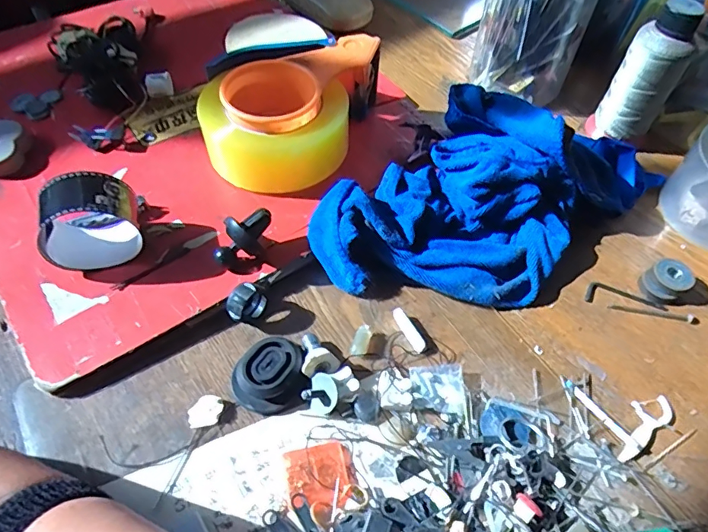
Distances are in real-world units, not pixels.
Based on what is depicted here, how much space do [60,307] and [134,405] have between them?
8.9 centimetres

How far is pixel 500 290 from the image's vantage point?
36.2cm

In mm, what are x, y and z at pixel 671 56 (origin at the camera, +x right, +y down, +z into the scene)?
(257, -170, 399)

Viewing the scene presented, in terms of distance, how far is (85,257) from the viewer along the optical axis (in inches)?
14.28

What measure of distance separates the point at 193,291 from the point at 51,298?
9.4 cm

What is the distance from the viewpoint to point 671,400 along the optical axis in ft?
1.086

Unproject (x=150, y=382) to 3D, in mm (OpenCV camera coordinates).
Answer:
(-131, 75, 316)

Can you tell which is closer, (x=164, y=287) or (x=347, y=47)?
(x=164, y=287)

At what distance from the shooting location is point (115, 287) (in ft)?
1.119

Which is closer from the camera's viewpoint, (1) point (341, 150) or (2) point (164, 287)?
(2) point (164, 287)

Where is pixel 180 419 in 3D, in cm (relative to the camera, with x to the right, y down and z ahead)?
(-10.6, 9.4, 30.2)

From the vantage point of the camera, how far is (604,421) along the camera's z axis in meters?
0.317

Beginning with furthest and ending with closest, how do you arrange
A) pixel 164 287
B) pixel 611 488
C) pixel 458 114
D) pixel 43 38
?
pixel 43 38 > pixel 458 114 > pixel 164 287 > pixel 611 488

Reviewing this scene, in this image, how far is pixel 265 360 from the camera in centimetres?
31.1

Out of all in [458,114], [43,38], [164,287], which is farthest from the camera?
[43,38]

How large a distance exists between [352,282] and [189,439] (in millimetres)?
148

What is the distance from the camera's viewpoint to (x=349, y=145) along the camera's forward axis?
430mm

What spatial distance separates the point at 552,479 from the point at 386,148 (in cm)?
29.3

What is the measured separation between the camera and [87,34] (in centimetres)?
48.6

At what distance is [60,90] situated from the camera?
17.63 inches

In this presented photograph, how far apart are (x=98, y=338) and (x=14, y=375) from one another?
5.5cm

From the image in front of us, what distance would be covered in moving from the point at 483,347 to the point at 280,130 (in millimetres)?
222

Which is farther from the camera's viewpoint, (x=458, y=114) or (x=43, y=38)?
(x=43, y=38)
